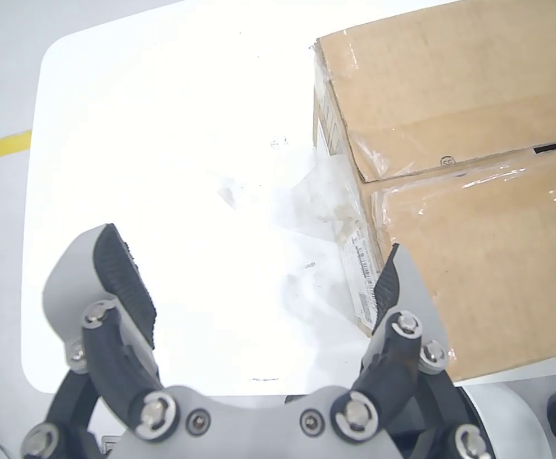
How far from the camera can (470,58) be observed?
7.20 inches

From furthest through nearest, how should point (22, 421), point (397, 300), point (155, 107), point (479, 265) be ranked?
point (22, 421)
point (155, 107)
point (479, 265)
point (397, 300)

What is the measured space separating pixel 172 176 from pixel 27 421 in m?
1.31

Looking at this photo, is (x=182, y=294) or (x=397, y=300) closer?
(x=397, y=300)

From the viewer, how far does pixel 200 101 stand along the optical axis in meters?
0.38

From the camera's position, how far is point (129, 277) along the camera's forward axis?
9.8 cm

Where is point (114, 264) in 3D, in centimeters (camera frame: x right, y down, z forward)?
(-5.8, 1.2, 9.1)

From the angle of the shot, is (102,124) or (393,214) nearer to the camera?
(393,214)

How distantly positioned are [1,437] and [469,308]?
1663mm

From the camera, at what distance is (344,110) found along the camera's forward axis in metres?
0.18

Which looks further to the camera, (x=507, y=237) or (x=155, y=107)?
(x=155, y=107)

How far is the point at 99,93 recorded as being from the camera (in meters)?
0.41

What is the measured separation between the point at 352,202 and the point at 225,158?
22.4 cm

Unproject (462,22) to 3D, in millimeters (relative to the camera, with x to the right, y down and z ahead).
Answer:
(132, -148, 188)

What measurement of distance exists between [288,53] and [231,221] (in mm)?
255

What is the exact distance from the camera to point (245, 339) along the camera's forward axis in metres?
0.33

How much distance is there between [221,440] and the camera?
5.2 centimetres

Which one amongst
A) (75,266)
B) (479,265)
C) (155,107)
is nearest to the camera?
(75,266)

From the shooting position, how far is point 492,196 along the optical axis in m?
0.16

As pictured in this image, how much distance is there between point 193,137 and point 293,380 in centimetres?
34.5

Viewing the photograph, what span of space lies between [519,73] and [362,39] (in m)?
0.11

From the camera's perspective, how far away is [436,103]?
7.04 inches

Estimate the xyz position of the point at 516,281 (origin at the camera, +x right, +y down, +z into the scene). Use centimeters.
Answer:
(14.0, 3.0, 15.8)
